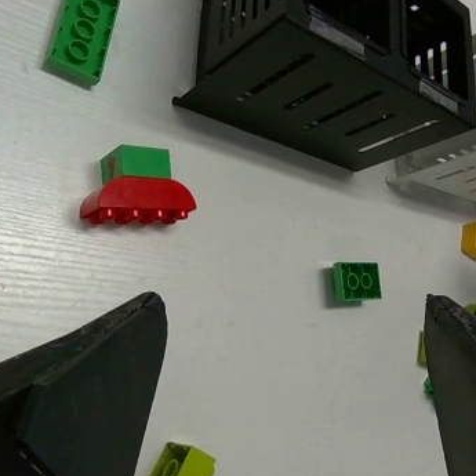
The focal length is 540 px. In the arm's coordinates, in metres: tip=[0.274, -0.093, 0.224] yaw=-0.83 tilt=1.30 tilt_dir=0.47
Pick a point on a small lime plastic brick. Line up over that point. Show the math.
Small lime plastic brick: at (182, 468)
Spot straight below the gripper: (38, 359)
Offset right in the picture ≈ 0.078 m
Offset up in the picture ≈ -0.058 m
Picture right, in the arm's axes = (cos(yaw), sin(yaw)) = (cos(-0.83), sin(-0.83)) = (0.675, -0.738)
Picture up, in the arm's axes = (-sin(yaw), cos(yaw)) = (0.738, 0.675)
Move = offset right × picture right + offset up × picture up = 0.078 × (0.675, -0.738) + (-0.058) × (0.738, 0.675) = (0.010, -0.097) m
Target = tip + move = (0.274, -0.093) + (0.010, -0.097) = (0.284, -0.190) m
Distance to move = √(0.010² + (-0.097)²) = 0.098 m
Already lined up (within 0.02 m)? 0.098 ≥ 0.02, so no
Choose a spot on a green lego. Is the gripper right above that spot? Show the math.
Green lego: at (79, 46)
Spot straight below the gripper: (38, 359)
Offset right in the picture ≈ -0.009 m (as if seen from straight overhead; perspective puts the point's pixel right of the landing spot)
Offset up in the picture ≈ 0.191 m
Picture right, in the arm's axes = (cos(yaw), sin(yaw)) = (cos(-0.83), sin(-0.83)) = (0.675, -0.738)
Picture up, in the arm's axes = (-sin(yaw), cos(yaw)) = (0.738, 0.675)
Move = offset right × picture right + offset up × picture up = -0.009 × (0.675, -0.738) + 0.191 × (0.738, 0.675) = (0.135, 0.136) m
Target = tip + move = (0.274, -0.093) + (0.135, 0.136) = (0.409, 0.043) m
Distance to move = √(0.135² + 0.136²) = 0.192 m
Lined up (within 0.02 m)? 0.192 ≥ 0.02, so no
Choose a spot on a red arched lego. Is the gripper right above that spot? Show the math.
Red arched lego: at (127, 199)
Spot straight below the gripper: (38, 359)
Offset right in the picture ≈ 0.024 m
Offset up in the picture ≈ 0.092 m
Picture right, in the arm's axes = (cos(yaw), sin(yaw)) = (cos(-0.83), sin(-0.83)) = (0.675, -0.738)
Picture up, in the arm's axes = (-sin(yaw), cos(yaw)) = (0.738, 0.675)
Move = offset right × picture right + offset up × picture up = 0.024 × (0.675, -0.738) + 0.092 × (0.738, 0.675) = (0.084, 0.044) m
Target = tip + move = (0.274, -0.093) + (0.084, 0.044) = (0.358, -0.049) m
Distance to move = √(0.084² + 0.044²) = 0.095 m
Lined up (within 0.02 m)? 0.095 ≥ 0.02, so no
